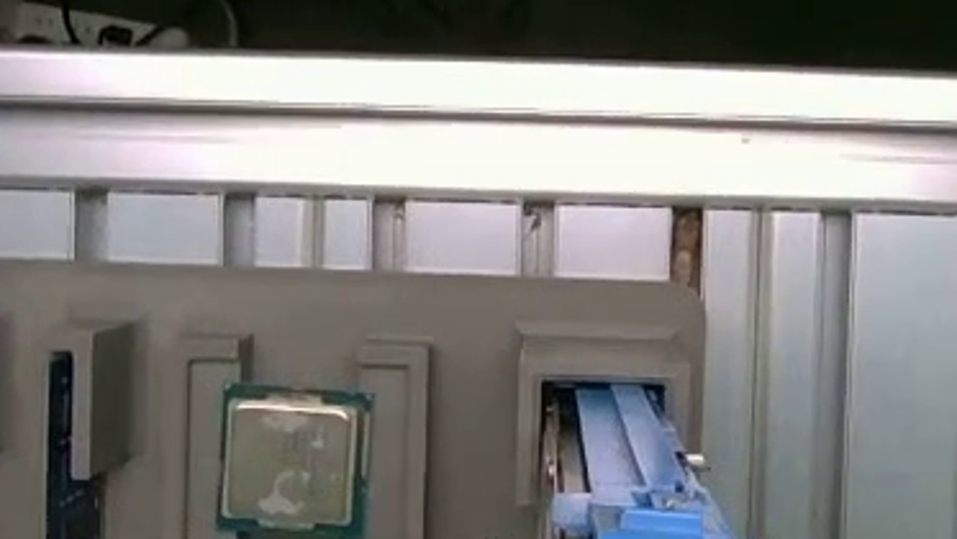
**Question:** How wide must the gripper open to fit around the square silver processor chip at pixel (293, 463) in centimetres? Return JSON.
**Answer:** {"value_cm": 3.6}

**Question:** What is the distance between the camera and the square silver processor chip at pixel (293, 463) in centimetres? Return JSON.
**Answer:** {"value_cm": 24.9}

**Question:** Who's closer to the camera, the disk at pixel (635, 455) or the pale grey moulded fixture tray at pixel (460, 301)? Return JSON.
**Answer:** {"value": "disk"}

